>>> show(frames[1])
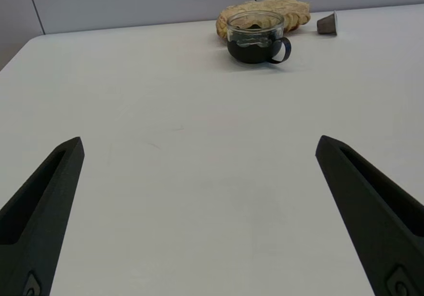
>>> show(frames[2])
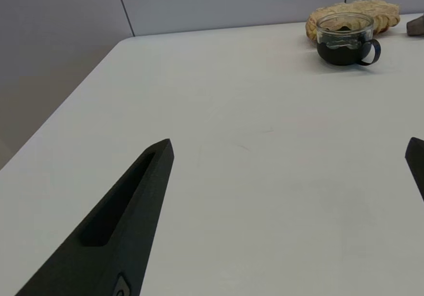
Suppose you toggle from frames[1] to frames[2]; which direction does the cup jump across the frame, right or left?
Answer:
right
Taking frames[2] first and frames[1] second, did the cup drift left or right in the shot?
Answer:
left
